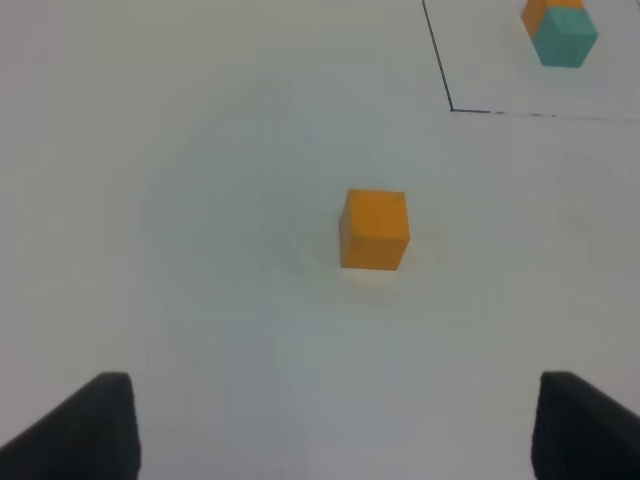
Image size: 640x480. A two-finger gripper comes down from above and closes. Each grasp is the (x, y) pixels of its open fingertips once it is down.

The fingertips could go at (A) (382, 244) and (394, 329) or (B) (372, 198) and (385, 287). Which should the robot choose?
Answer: B

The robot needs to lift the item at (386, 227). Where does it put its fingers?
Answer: [[325, 236], [412, 242]]

